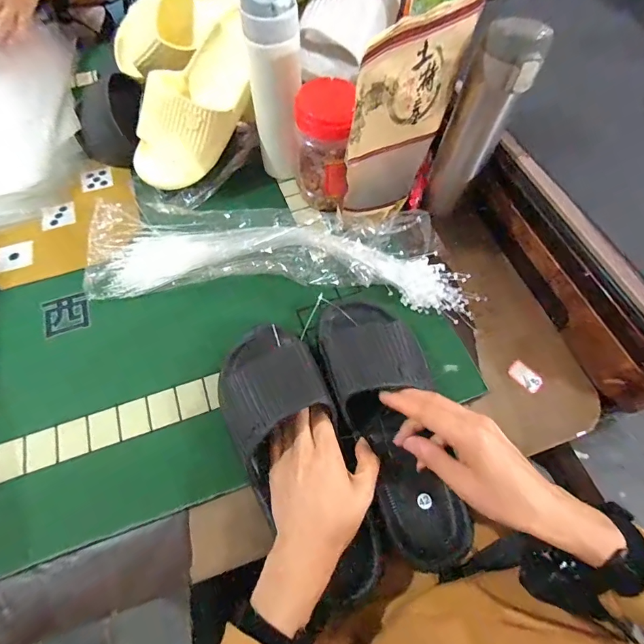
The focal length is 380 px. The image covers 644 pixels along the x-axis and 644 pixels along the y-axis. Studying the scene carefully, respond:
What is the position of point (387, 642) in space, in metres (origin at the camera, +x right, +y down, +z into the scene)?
(0.052, 0.255, 0.304)

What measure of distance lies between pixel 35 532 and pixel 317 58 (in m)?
0.628

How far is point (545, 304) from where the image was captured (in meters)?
0.487

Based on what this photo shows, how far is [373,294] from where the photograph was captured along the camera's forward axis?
18.83 inches

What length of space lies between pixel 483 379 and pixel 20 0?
938mm

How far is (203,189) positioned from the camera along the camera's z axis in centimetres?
54.0

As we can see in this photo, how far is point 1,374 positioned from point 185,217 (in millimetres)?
275

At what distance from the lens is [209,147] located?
0.507 metres

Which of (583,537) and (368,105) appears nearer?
(583,537)

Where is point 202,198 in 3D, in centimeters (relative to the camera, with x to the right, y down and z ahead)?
(-16.8, -17.5, 53.9)

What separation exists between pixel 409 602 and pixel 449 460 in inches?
5.12

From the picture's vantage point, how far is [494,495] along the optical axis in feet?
0.982

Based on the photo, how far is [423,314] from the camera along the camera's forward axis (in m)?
0.464

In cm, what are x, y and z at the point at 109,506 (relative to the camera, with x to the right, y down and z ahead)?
(-20.5, 17.7, 36.6)

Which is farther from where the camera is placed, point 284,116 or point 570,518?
point 284,116

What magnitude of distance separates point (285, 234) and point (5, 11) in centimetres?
63.2

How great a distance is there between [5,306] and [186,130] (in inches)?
12.15

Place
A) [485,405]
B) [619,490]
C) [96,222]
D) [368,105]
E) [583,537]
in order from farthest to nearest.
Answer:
[619,490], [96,222], [485,405], [368,105], [583,537]

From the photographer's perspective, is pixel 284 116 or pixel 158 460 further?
pixel 284 116

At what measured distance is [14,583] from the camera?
338 mm

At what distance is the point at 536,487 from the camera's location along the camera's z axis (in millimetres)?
296

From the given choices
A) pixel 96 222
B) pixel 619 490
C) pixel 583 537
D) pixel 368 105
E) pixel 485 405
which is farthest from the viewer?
pixel 619 490

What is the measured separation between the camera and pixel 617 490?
38.74 inches
